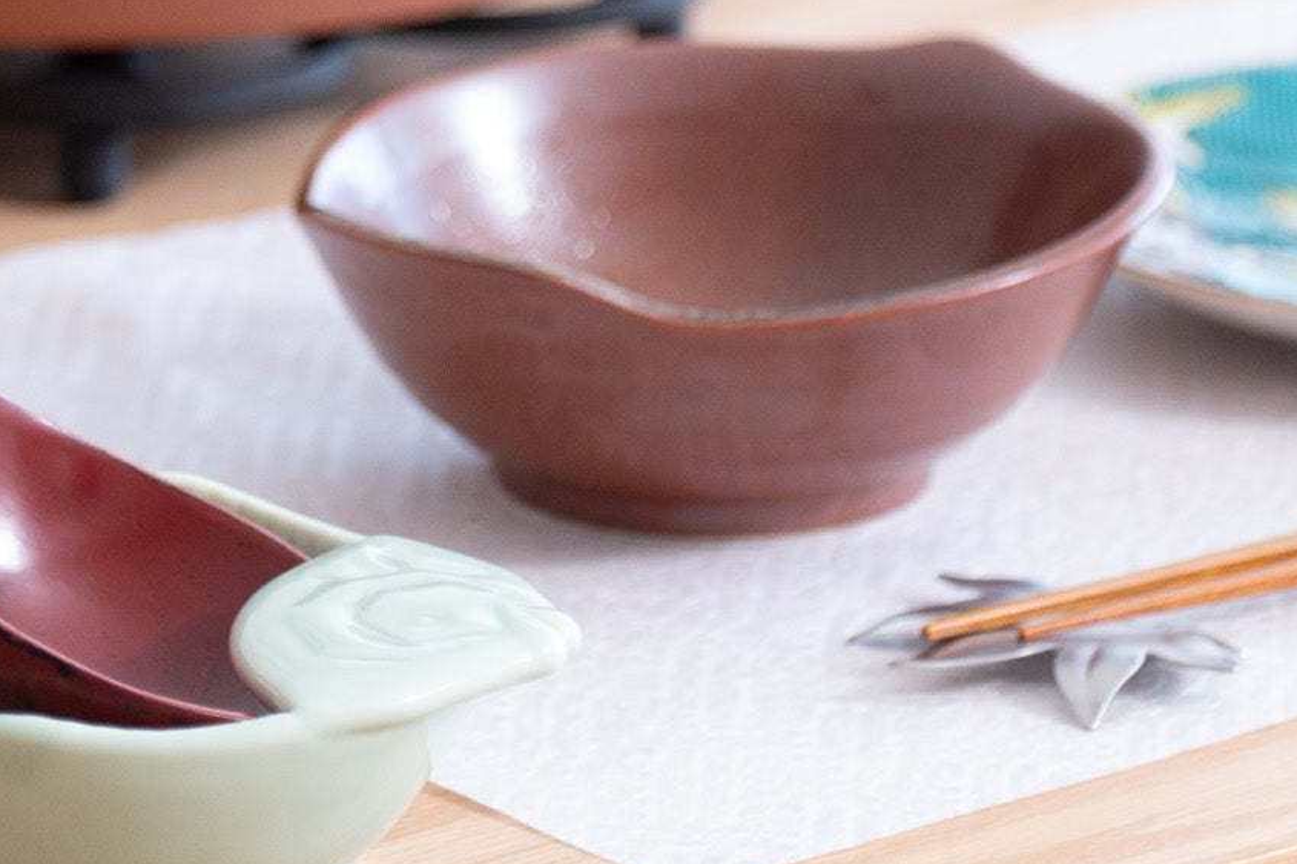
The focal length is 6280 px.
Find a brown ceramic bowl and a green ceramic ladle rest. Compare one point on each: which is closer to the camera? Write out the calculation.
Brown ceramic bowl: pixel (726, 264), depth ≈ 90.8 cm
Green ceramic ladle rest: pixel (91, 783), depth ≈ 75.1 cm
Compare the depths: 75.1 < 90.8
Closer: green ceramic ladle rest
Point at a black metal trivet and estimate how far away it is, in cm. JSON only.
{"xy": [207, 71], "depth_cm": 101.2}
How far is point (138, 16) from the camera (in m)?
0.977
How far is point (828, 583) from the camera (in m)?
0.852
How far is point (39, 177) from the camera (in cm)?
101.4
